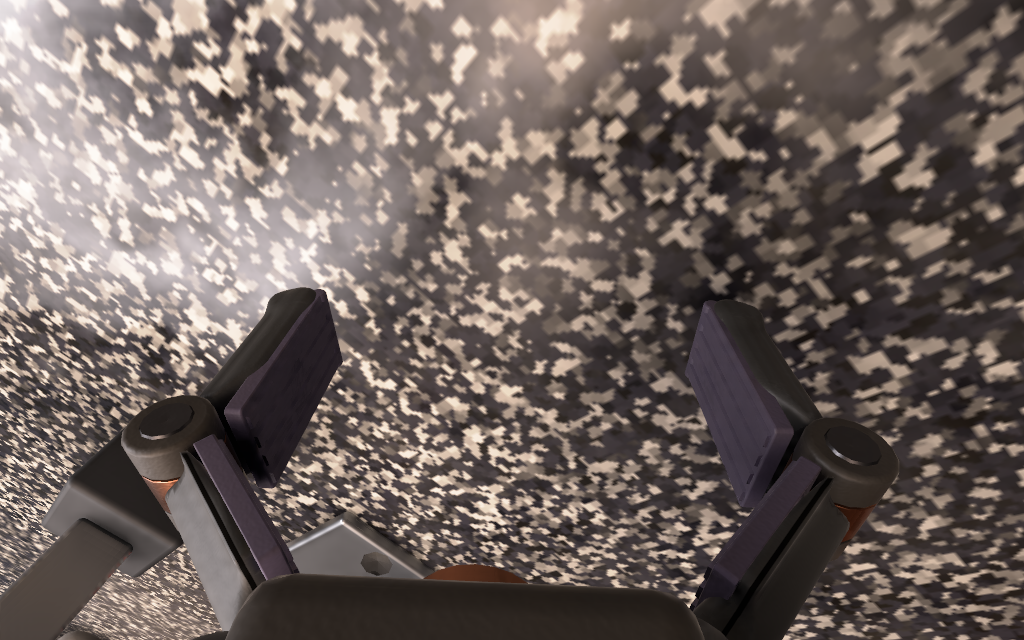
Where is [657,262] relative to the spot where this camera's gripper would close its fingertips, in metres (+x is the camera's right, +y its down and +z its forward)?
(0.041, -0.019, 0.008)

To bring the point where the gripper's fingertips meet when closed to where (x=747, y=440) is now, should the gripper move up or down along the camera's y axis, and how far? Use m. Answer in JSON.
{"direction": "down", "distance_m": 0.022}

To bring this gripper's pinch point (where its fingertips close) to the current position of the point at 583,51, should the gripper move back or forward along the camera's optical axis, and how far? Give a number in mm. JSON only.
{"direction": "back", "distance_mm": 19}

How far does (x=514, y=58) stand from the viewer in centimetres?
12.2

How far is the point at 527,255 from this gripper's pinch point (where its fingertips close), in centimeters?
2.8

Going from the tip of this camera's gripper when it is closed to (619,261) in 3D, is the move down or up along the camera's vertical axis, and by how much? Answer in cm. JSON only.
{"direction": "up", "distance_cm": 2.0}

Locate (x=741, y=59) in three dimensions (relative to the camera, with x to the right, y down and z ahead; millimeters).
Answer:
(51, -58, 111)

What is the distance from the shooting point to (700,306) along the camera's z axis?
15.0cm

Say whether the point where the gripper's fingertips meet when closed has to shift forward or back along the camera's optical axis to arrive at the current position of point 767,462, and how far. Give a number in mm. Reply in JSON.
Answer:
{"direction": "back", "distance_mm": 39}

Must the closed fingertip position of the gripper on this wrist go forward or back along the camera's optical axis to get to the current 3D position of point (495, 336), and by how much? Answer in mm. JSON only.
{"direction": "forward", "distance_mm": 38}

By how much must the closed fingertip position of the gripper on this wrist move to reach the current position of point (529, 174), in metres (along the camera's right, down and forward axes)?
(0.005, -0.043, 0.002)

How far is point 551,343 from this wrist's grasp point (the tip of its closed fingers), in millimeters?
37

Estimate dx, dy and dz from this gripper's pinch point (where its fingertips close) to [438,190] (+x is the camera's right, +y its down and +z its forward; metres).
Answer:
(-0.022, -0.041, 0.011)

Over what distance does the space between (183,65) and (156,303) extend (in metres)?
0.10

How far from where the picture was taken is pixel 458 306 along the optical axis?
0.17 m

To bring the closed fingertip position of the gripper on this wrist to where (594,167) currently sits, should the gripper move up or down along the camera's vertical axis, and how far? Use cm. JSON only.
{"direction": "up", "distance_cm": 4.3}

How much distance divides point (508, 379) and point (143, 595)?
1.514 ft

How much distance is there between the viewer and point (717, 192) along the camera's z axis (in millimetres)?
129

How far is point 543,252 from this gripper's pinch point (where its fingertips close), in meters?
0.03

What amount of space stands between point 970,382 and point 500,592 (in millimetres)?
172
